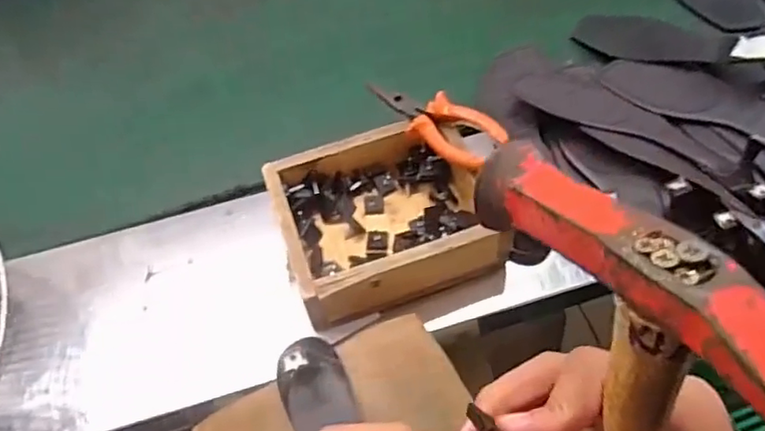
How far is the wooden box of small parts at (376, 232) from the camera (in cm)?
52.8
